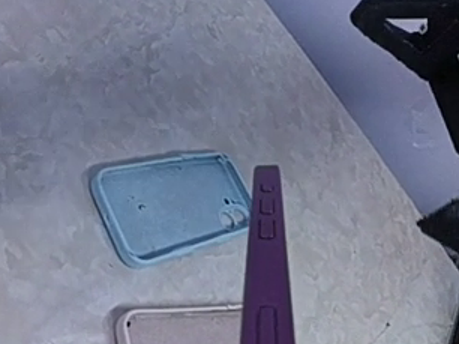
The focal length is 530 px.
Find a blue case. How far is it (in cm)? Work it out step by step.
Location: (167, 208)
Edges: (157, 158), (189, 251)
Apparent size = √((189 − 157)² + (251 − 158)²) = 98 px
Physical size ≈ 7.9 cm
Distance from the camera = focal length × physical size / apparent size = 530 × 7.9 / 98 = 42.7 cm
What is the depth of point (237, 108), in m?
0.546
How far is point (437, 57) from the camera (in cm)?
25.3
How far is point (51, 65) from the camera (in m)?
0.394
